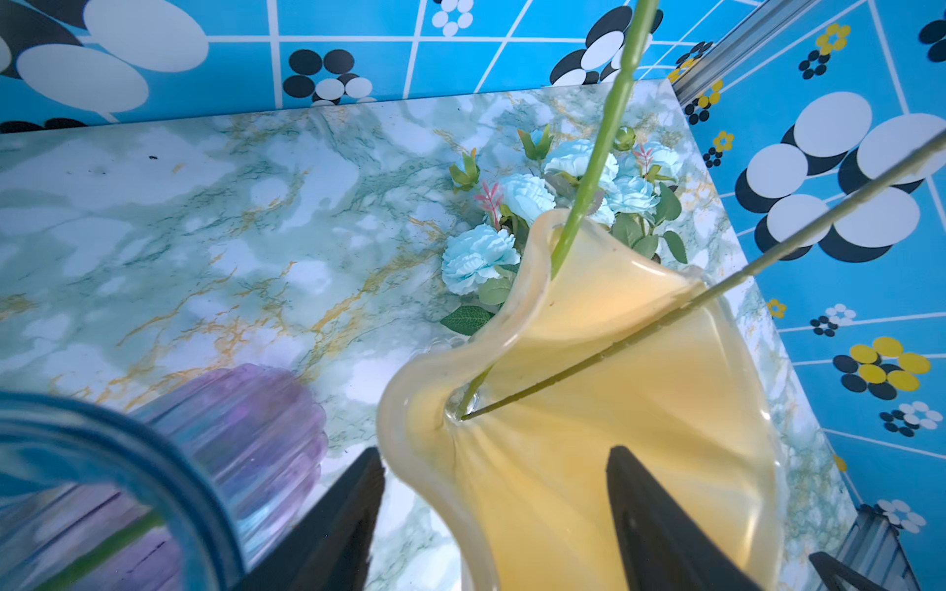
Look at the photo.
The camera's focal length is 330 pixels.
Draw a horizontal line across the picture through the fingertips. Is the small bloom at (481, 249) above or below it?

The small bloom at (481, 249) appears above the fingertips in the picture.

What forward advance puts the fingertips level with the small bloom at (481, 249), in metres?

Still 0.204 m.

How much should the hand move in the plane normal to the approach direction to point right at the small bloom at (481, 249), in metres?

It's 0.006 m left and 0.021 m down.

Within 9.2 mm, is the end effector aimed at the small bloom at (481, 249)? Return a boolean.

False

